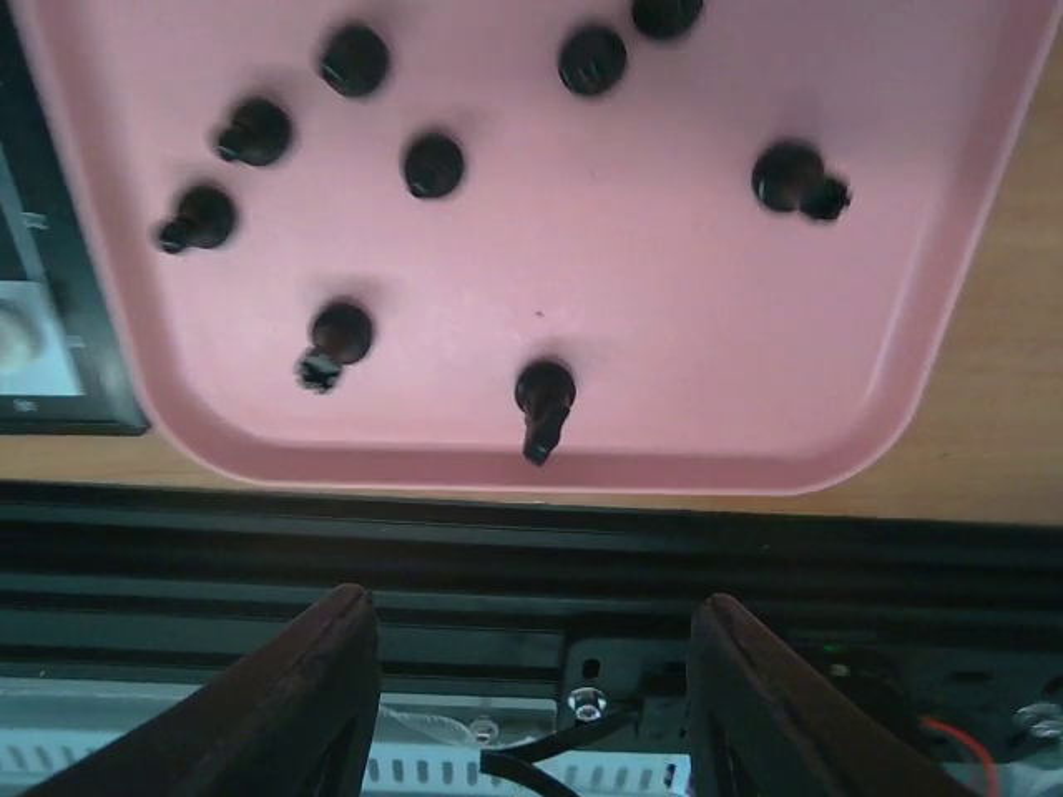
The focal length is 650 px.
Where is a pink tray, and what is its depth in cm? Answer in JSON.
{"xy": [748, 347], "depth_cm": 18.8}
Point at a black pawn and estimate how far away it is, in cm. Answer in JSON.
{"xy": [205, 220], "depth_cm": 16.1}
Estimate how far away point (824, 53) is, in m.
0.151
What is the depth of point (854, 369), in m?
0.191
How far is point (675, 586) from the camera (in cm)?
23.7
